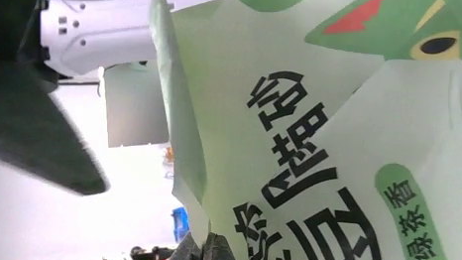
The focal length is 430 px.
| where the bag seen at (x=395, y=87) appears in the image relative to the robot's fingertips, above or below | above |
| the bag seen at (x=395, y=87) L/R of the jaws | right |
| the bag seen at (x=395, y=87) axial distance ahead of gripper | 3.9 cm |
